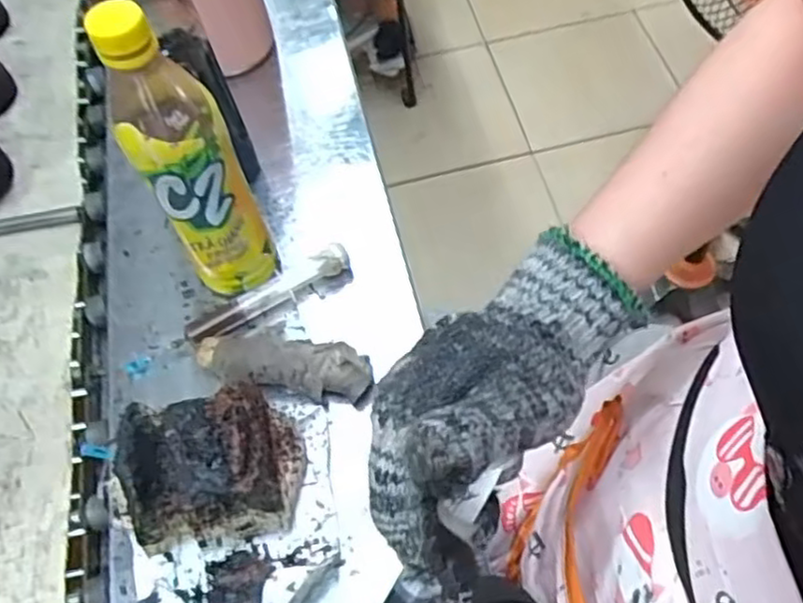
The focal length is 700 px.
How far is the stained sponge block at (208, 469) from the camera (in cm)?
41.6
